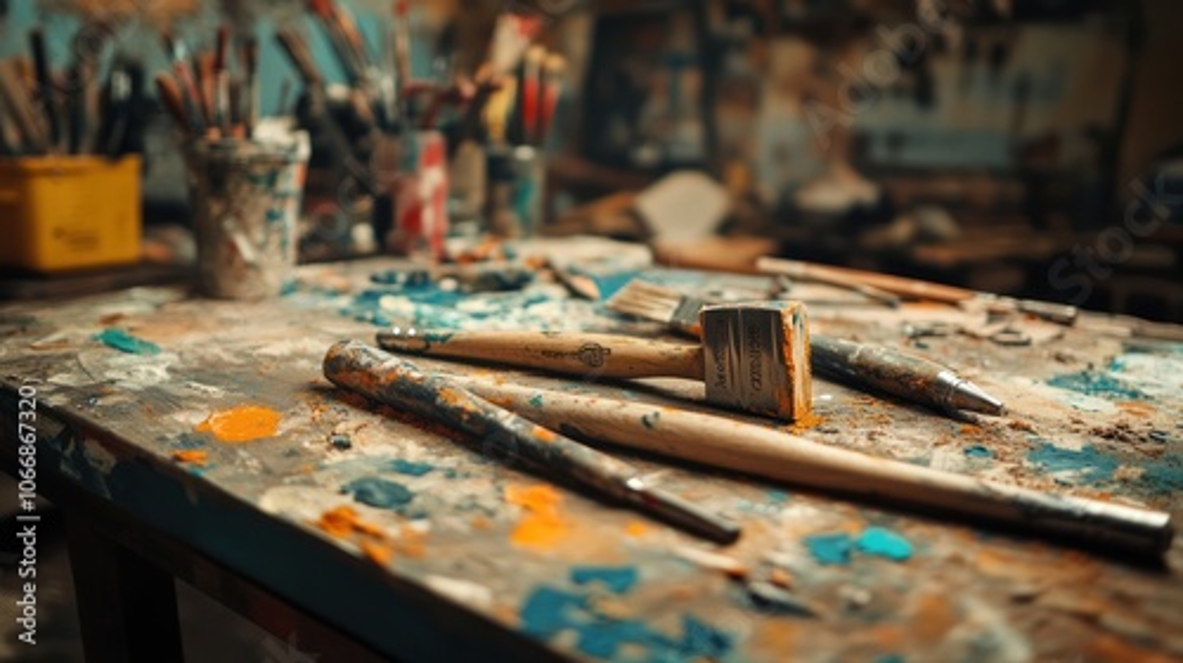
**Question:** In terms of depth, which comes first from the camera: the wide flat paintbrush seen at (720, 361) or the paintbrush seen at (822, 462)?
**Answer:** the paintbrush

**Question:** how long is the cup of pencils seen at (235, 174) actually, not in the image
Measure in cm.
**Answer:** 18.4 centimetres

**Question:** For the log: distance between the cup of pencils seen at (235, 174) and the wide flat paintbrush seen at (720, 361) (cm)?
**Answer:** 39.8 centimetres

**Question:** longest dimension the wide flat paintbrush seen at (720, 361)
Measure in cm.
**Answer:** 20.6 centimetres

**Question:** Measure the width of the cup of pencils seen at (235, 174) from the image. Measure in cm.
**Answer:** 8.3 centimetres

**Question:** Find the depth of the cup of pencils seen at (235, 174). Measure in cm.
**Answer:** 83.0 centimetres

